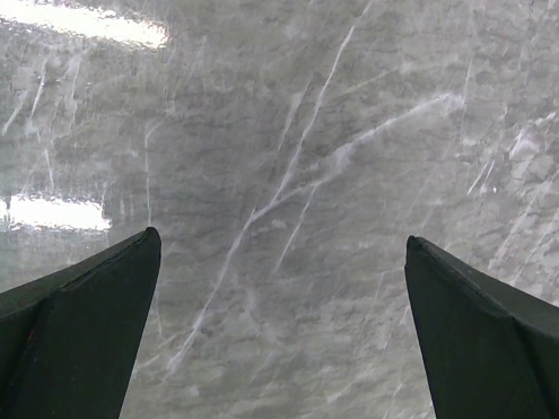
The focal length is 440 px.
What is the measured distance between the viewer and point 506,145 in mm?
296

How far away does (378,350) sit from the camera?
0.31 meters

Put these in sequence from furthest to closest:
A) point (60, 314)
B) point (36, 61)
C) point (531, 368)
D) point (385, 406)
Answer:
point (385, 406) > point (36, 61) > point (60, 314) > point (531, 368)

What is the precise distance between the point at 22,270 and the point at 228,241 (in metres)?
0.11

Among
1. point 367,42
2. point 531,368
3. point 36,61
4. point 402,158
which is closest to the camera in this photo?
point 531,368

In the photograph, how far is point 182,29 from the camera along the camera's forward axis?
224 millimetres

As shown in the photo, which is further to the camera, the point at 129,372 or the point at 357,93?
the point at 357,93

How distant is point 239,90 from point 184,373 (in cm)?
17.3

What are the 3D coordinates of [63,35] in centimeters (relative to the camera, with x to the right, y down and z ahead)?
(-10.3, -8.4, 21.2)

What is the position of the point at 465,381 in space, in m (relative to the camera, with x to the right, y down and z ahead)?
(0.041, 0.037, 0.095)

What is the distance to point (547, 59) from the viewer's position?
0.940ft

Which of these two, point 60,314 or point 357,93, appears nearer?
point 60,314

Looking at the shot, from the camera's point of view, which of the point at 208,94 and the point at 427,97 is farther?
the point at 427,97

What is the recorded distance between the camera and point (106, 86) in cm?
22.3

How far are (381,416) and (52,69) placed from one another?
311 mm

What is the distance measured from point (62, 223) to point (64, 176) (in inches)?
0.98

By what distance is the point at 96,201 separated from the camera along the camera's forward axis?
0.776 ft

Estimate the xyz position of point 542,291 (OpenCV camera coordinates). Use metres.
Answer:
(0.209, 0.065, 0.342)

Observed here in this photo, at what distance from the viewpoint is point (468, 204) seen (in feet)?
0.98

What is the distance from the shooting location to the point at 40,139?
8.72 inches

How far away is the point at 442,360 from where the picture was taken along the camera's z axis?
0.366ft

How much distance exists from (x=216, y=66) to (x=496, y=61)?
18.1cm

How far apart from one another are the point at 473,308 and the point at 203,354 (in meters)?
0.22
